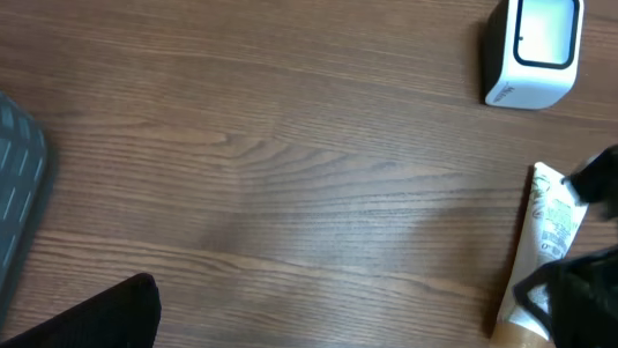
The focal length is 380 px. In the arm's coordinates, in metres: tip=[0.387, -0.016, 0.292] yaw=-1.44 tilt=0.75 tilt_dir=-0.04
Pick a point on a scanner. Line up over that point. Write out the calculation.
Scanner: pixel (537, 43)
Going straight down, the gripper lands at: (301, 275)
Error right in the image: about 0.241 m
Error up in the image: about 0.246 m
Image right, in the arm's axes = (cos(yaw), sin(yaw)) = (cos(-1.44), sin(-1.44)) = (0.130, -0.991)
Image up, in the arm's axes = (-sin(yaw), cos(yaw)) = (0.991, 0.130)
Move = error right * image right + error up * image up = 0.241 * (0.130, -0.991) + 0.246 * (0.991, 0.130) = (0.275, -0.207) m
Target = tip + move = (0.387, -0.016) + (0.275, -0.207) = (0.662, -0.223) m
Distance to move = sqrt(0.275^2 + (-0.207)^2) = 0.344 m
Lined up before the move (within 0.02 m)? 0.344 >= 0.02, so no
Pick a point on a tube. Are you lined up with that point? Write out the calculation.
Tube: pixel (546, 237)
Going straight down, the gripper lands at: (301, 275)
Error right in the image: about 0.269 m
Error up in the image: about 0.042 m
Image right, in the arm's axes = (cos(yaw), sin(yaw)) = (cos(-1.44), sin(-1.44)) = (0.130, -0.991)
Image up, in the arm's axes = (-sin(yaw), cos(yaw)) = (0.991, 0.130)
Move = error right * image right + error up * image up = 0.269 * (0.130, -0.991) + 0.042 * (0.991, 0.130) = (0.077, -0.261) m
Target = tip + move = (0.387, -0.016) + (0.077, -0.261) = (0.464, -0.277) m
Distance to move = sqrt(0.077^2 + (-0.261)^2) = 0.272 m
Lined up (within 0.02 m)? 0.272 >= 0.02, so no
